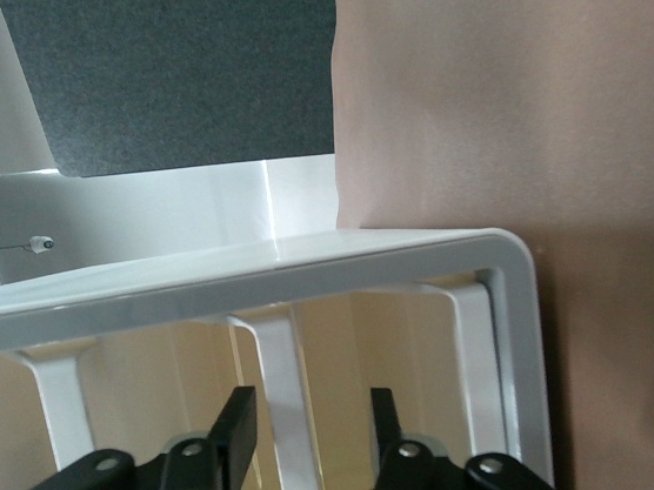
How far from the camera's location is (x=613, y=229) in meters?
0.122

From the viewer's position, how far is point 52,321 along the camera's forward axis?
135 millimetres

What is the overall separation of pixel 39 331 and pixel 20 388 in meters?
0.101

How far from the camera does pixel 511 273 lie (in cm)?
14.8

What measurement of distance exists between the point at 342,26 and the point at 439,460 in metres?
0.426

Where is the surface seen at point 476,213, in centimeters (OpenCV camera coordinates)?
(6.8, -1.4, 20.4)

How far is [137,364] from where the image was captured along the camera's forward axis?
19.0 cm

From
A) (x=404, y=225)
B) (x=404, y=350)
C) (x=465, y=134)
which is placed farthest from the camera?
(x=404, y=225)

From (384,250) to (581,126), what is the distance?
6.8 centimetres

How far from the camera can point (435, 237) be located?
0.146 metres

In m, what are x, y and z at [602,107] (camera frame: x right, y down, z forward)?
(0.074, -0.037, 0.121)

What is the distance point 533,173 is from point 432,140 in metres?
0.097

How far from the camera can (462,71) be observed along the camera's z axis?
0.201 m

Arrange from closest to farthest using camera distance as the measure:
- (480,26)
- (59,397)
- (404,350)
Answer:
(59,397)
(480,26)
(404,350)

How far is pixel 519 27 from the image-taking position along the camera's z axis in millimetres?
155

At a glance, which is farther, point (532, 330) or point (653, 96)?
point (532, 330)

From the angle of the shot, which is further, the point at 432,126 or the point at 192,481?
the point at 432,126

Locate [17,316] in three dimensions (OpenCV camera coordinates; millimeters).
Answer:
(-91, 21, 135)

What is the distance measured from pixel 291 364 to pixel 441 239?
63 millimetres

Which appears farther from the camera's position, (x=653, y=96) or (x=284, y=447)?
(x=284, y=447)

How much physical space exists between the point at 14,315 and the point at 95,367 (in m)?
0.029

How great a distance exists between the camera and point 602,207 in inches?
4.92

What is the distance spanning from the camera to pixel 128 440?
0.170 meters
